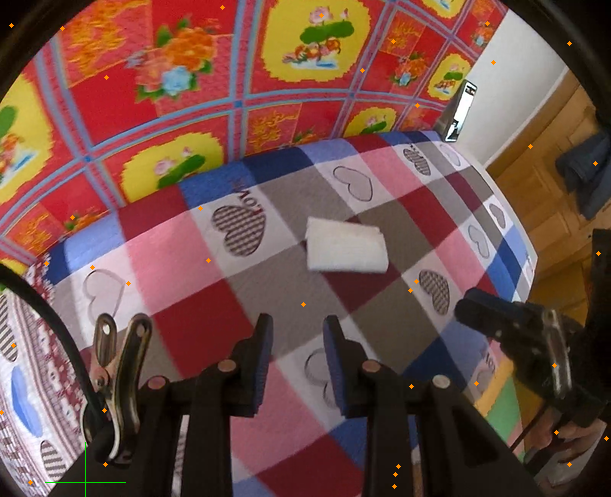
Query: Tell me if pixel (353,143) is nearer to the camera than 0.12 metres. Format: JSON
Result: {"estimate": false}
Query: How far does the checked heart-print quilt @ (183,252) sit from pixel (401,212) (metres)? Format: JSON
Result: {"estimate_m": 0.249}
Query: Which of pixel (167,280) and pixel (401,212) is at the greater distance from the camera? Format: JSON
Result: {"estimate": "pixel (401,212)"}
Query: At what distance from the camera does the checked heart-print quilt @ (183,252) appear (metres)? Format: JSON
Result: {"estimate_m": 0.195}
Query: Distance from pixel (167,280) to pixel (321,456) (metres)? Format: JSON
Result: {"estimate_m": 0.204}
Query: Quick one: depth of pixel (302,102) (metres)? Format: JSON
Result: {"estimate_m": 0.221}
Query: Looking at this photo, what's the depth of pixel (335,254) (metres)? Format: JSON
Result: {"estimate_m": 0.209}
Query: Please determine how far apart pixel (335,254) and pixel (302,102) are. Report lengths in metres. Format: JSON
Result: {"estimate_m": 0.175}
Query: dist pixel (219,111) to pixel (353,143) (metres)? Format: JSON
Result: {"estimate_m": 0.196}
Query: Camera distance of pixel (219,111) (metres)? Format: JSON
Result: {"estimate_m": 0.179}
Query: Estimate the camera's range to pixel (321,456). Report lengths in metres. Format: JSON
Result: {"estimate_m": 0.148}
